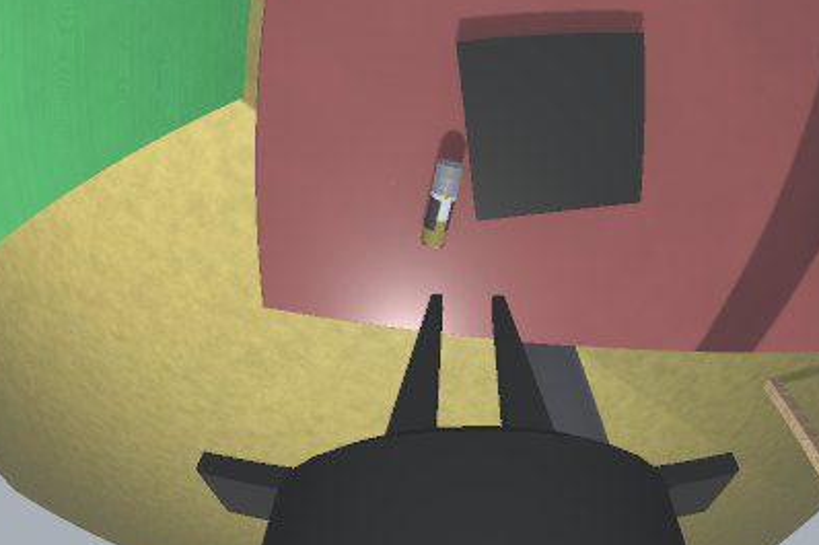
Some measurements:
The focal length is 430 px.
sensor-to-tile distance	21.9 cm
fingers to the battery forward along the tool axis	9.2 cm
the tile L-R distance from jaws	4.7 cm to the right
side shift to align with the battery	1.3 cm to the left
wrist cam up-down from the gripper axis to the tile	4.3 cm up
